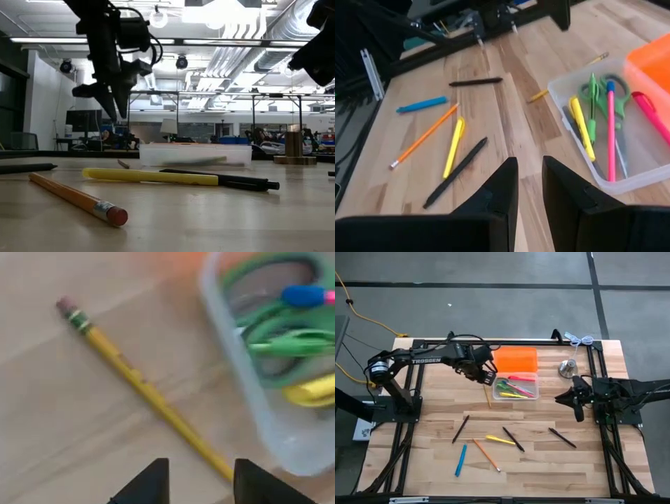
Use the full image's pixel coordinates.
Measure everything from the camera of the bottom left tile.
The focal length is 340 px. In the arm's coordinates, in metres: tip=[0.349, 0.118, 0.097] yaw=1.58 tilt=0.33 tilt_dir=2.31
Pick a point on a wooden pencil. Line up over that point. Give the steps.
Wooden pencil: at (143, 389)
Where the gripper would land: (153, 430)
Error right in the image ≈ -0.007 m
Error up in the image ≈ 0.024 m
Image right, in the arm's axes = (cos(yaw), sin(yaw)) = (cos(1.58), sin(1.58)) = (-0.009, 1.000)
Image up, in the arm's axes = (-sin(yaw), cos(yaw)) = (-1.000, -0.009)
Move = error right · image right + error up · image up = -0.007 · (-0.009, 1.000) + 0.024 · (-1.000, -0.009) = (-0.024, -0.007) m
Target = tip + move = (0.349, 0.118) + (-0.024, -0.007) = (0.325, 0.111) m
Distance to move = √((-0.024)² + (-0.007)²) = 0.025 m
Lined up to begin with (within 0.02 m)? 0.025 ≥ 0.02, so no
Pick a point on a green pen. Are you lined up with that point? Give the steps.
Green pen: at (330, 345)
Where the gripper would land: (153, 430)
Error right in the image ≈ 0.101 m
Error up in the image ≈ 0.049 m
Image right, in the arm's axes = (cos(yaw), sin(yaw)) = (cos(1.58), sin(1.58)) = (-0.009, 1.000)
Image up, in the arm's axes = (-sin(yaw), cos(yaw)) = (-1.000, -0.009)
Move = error right · image right + error up · image up = 0.101 · (-0.009, 1.000) + 0.049 · (-1.000, -0.009) = (-0.050, 0.101) m
Target = tip + move = (0.349, 0.118) + (-0.050, 0.101) = (0.299, 0.219) m
Distance to move = √((-0.050)² + 0.101²) = 0.113 m
Lined up (within 0.02 m)? 0.113 ≥ 0.02, so no
